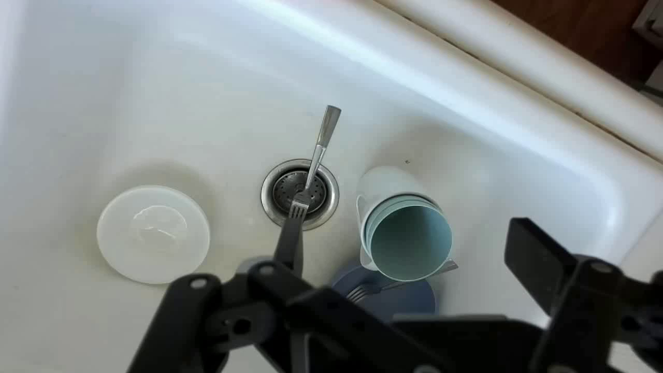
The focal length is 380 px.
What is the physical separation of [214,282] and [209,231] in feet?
1.526

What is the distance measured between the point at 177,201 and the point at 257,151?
12.2cm

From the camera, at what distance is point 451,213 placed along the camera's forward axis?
57.5cm

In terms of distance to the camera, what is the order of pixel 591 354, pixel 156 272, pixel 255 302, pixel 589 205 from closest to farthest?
pixel 591 354 < pixel 255 302 < pixel 589 205 < pixel 156 272

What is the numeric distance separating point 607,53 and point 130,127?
1.567 meters

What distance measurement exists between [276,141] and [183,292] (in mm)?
421

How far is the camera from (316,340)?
0.088 m

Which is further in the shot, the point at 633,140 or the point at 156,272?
the point at 156,272

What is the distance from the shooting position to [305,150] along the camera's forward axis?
20.56 inches

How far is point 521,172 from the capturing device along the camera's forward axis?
563mm

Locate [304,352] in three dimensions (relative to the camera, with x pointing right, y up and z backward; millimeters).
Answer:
(-7, -42, -98)

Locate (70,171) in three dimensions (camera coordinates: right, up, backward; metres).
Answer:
(-0.325, 0.021, -0.471)

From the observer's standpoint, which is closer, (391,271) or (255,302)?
(255,302)

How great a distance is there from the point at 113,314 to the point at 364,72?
486 mm

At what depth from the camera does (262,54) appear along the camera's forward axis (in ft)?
1.538

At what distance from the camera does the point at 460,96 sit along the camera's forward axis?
346 millimetres

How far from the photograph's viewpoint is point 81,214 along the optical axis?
0.498 m

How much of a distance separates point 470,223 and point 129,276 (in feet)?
1.610

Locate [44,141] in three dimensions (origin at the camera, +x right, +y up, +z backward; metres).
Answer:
(-0.329, 0.054, -0.435)

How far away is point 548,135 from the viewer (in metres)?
0.366

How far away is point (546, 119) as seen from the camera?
0.357 m

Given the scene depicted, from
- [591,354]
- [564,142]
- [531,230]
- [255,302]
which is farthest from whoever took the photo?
[564,142]

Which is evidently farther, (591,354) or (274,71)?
(274,71)
